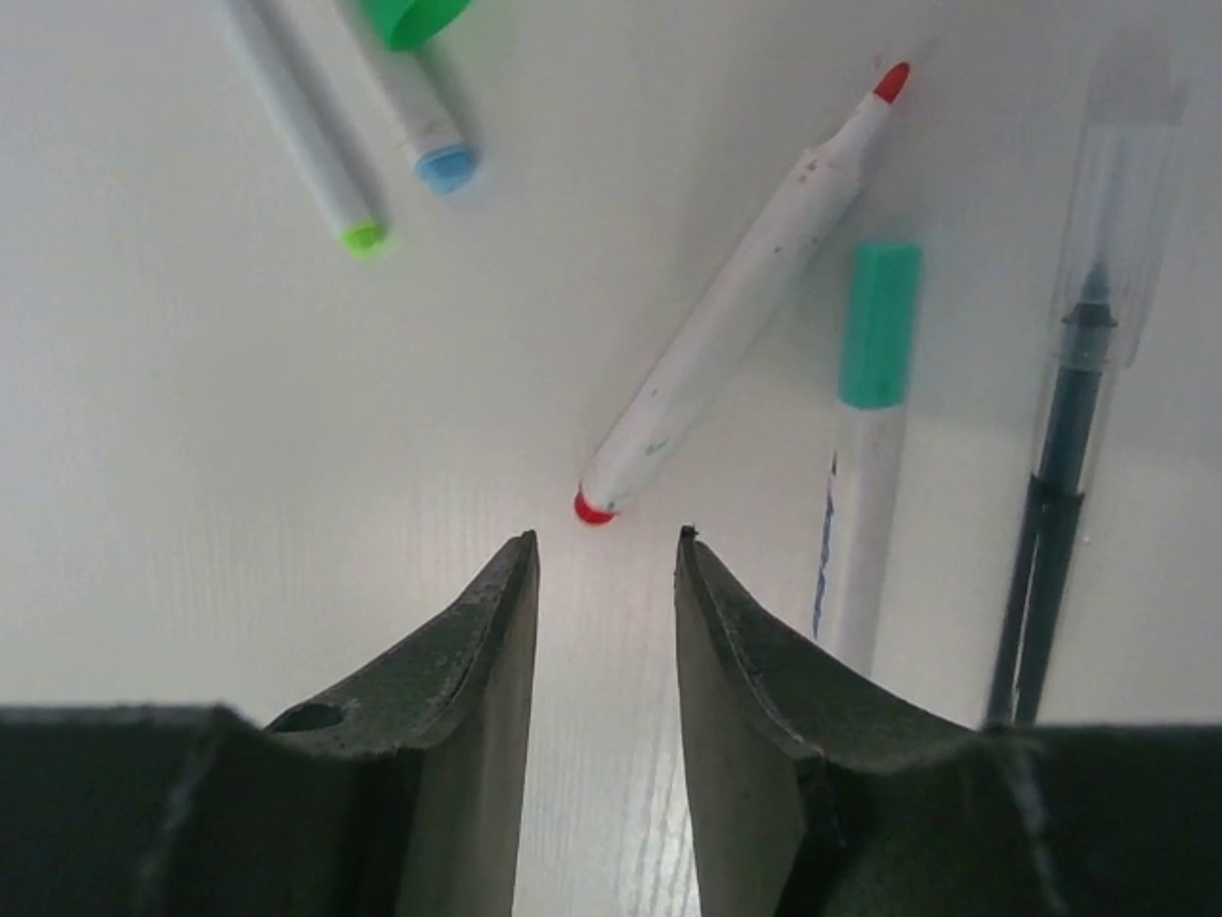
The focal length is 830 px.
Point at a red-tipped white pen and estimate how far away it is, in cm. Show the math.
Pixel: (820, 190)
Edge pixels: (584, 520), (908, 66)
Span in pixels = √((908 - 584)² + (520 - 66)²) = 558 px
Physical span ≈ 11.2 cm
Depth = focal length × physical span / span in pixels = 830 × 11.2 / 558 = 16.7 cm
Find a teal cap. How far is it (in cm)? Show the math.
Pixel: (886, 258)
Edge pixels: (869, 407), (890, 242)
Span in pixels = √((890 - 869)² + (407 - 242)²) = 166 px
Physical span ≈ 3.1 cm
Depth = focal length × physical span / span in pixels = 830 × 3.1 / 166 = 15.5 cm
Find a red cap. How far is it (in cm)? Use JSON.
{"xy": [589, 514], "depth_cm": 19.1}
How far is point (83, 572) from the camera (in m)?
0.288
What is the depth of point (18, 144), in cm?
23.4
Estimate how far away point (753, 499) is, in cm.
18.2
